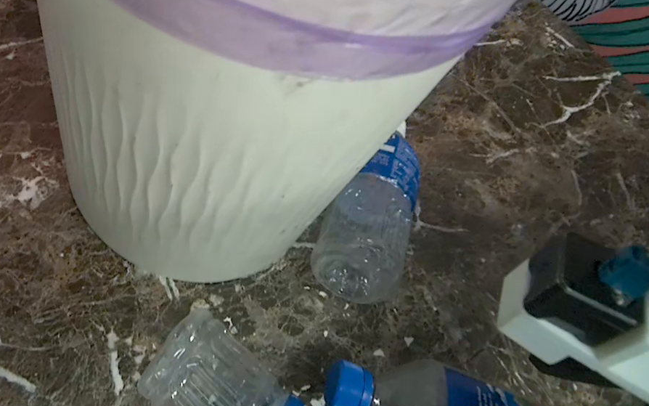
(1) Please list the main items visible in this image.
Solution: Bin, plastic bottles, marbled surface, gripper part, patterned fabric
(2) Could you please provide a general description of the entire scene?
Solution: A pale bin with a lilac band near its top stands on a brown marbled surface with white veins. Clear plastic bottles lie beside and in front of it, and a black and white device with a blue part is visible at the right. A colourful patterned material appears in the upper right corner.
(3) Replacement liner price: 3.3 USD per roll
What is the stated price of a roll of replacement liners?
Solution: The stated price is 3.3 USD per roll.
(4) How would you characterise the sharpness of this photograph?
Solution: The image is somewhat soft and grainy, although the main objects remain recognisable.
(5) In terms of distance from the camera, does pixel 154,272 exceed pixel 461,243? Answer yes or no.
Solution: no
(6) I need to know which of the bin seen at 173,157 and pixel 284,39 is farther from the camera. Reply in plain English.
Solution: In terms of distance to the camera, between the bin seen at 173,157 and pixel 284,39 the larger belongs to the bin seen at 173,157.
